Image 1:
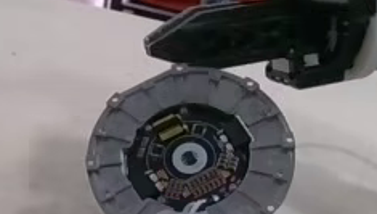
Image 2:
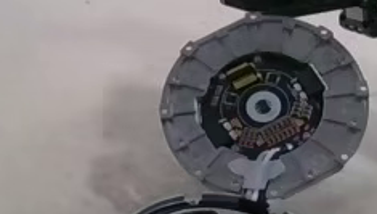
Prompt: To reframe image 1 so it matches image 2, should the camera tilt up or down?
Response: down

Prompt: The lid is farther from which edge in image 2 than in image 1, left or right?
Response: left

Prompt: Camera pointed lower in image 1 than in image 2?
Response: no

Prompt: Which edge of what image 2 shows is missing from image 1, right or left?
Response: left

